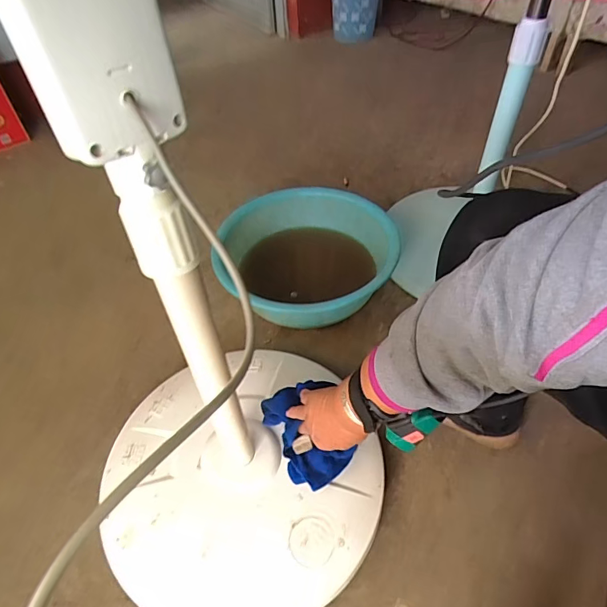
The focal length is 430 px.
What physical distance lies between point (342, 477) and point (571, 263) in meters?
0.493

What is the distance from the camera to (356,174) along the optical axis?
1274mm

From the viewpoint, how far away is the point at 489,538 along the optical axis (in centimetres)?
63.6

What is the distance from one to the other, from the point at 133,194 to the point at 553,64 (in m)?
1.962

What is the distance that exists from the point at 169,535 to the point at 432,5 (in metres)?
2.074

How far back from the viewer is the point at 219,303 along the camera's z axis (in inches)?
36.80

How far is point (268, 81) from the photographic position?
1424 mm

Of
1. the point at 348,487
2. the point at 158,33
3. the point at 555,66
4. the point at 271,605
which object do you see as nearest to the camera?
the point at 158,33

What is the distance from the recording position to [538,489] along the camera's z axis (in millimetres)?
673

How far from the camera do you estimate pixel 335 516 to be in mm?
612

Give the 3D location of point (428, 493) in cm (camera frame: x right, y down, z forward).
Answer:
(19.7, 29.9, 68.0)

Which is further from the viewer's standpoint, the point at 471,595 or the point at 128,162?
the point at 471,595

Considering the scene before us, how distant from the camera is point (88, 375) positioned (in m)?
0.848

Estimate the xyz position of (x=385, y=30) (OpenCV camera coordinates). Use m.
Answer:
(0.380, -1.267, 2.007)

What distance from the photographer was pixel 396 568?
61.1 cm

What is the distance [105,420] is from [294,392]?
36.3 cm

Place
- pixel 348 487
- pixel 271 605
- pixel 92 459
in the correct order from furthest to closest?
1. pixel 92 459
2. pixel 348 487
3. pixel 271 605

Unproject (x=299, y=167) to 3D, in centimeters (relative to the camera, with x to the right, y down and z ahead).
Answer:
(-1.1, -40.7, 129.4)

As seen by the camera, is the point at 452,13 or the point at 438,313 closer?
the point at 438,313

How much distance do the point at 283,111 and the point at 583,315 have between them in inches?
56.61

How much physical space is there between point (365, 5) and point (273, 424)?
1.807 m

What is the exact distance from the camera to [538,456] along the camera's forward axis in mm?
700

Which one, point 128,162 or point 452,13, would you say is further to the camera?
point 452,13
